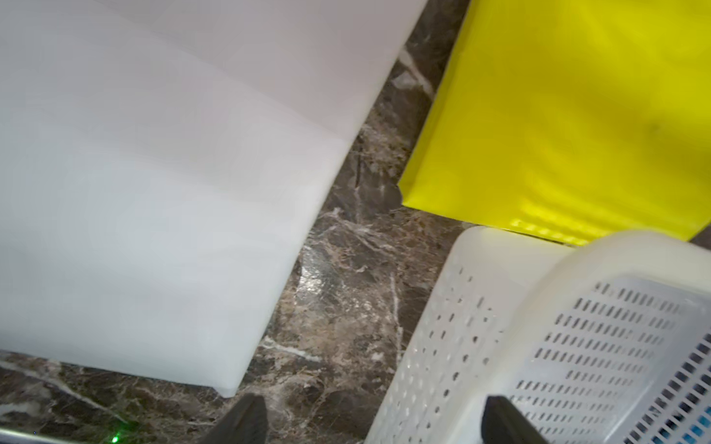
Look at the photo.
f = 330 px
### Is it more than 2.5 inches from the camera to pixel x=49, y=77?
yes

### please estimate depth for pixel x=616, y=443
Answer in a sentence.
Looking through the camera, pixel x=616, y=443 is about 12.1 inches away.

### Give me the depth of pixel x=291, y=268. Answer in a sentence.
The estimated depth of pixel x=291, y=268 from the camera is 7.6 inches.

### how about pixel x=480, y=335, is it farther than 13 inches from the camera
no

